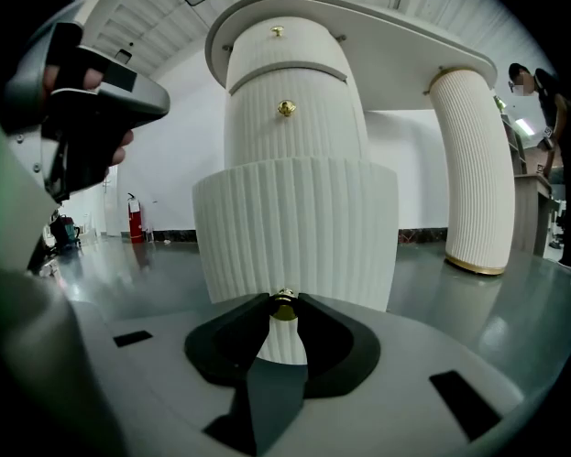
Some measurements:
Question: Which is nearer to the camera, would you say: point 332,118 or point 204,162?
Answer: Point 332,118

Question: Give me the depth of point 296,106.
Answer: Roughly 173 mm

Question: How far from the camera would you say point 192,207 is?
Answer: Roughly 870 mm

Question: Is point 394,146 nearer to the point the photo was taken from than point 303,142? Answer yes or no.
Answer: No

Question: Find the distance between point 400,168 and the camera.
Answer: Roughly 569 mm

